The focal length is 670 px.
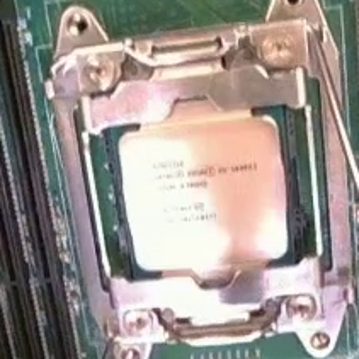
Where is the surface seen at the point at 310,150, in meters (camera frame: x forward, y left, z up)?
(0.177, -0.034, 0.007)

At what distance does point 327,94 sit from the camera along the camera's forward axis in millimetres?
168

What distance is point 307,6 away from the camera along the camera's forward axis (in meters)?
0.175

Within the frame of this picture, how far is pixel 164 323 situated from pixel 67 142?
5.8 cm

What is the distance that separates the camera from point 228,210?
17.8cm

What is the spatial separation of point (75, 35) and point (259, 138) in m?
0.055

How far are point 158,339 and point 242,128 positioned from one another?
2.53 inches

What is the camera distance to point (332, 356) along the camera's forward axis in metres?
0.190

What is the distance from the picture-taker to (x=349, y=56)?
175 mm

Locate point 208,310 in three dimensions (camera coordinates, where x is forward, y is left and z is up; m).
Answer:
(0.184, -0.008, -0.037)

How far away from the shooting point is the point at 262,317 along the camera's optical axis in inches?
7.34

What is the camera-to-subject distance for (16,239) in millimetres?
190

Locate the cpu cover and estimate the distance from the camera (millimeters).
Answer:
[75, 145], 186 millimeters

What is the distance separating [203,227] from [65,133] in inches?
1.78

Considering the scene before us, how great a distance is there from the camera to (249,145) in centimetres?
17.5
